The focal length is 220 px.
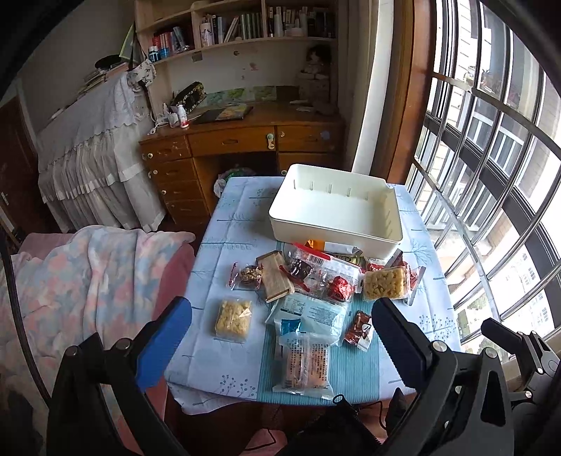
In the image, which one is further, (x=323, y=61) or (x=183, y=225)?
(x=183, y=225)

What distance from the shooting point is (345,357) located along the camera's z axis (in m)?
0.357

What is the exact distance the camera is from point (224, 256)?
1.732 feet

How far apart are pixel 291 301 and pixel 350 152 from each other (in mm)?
737

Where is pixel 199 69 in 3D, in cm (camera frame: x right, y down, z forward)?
(-56.3, -119.3, 111.5)

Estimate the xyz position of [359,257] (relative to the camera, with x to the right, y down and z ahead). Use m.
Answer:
(0.193, 0.048, 0.497)

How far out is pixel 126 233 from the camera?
78.0 cm

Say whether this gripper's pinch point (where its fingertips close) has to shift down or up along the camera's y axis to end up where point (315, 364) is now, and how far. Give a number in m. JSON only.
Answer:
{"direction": "down", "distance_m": 0.179}

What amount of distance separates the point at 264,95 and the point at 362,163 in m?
0.930

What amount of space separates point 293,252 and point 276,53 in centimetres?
137.3

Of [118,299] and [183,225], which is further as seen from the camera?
[183,225]

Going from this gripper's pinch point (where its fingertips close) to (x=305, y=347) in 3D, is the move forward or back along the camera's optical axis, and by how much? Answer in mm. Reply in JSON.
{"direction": "forward", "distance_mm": 202}

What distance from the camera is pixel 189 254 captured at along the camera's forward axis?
820 millimetres

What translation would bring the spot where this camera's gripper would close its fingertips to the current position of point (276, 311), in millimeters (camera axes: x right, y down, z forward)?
(-4, 111, 280)

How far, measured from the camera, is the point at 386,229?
54.6 centimetres

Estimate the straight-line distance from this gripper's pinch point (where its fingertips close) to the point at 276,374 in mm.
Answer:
305

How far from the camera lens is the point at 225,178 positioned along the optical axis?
4.891 feet

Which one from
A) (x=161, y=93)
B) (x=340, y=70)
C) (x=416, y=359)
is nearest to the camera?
(x=416, y=359)

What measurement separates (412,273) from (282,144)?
2.975 feet

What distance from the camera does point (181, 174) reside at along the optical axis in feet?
3.991

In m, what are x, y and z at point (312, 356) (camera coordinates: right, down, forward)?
(0.057, 0.200, 0.324)

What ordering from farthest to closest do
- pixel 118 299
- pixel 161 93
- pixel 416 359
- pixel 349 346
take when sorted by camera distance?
pixel 161 93 → pixel 118 299 → pixel 349 346 → pixel 416 359

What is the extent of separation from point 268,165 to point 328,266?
1260mm

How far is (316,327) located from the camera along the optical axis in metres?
0.379

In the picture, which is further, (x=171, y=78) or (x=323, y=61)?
(x=171, y=78)

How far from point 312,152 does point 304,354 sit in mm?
1004

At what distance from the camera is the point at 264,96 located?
130.1cm
